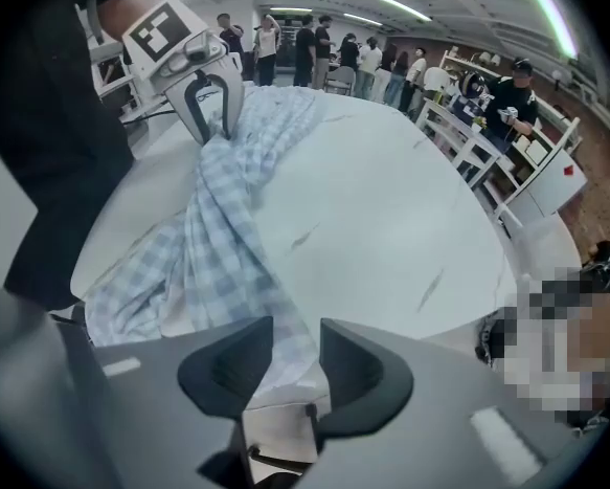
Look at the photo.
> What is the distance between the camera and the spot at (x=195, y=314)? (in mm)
It's 105 mm away.
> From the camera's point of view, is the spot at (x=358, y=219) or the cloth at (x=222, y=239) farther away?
The farther one is the spot at (x=358, y=219).
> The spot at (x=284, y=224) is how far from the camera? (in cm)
Maybe 15.6 cm.
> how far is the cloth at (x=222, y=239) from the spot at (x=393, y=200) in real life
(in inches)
That's roughly 8.3 in.
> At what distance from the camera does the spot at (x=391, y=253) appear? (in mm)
Roughly 152 mm.
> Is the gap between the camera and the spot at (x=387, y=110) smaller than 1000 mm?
yes
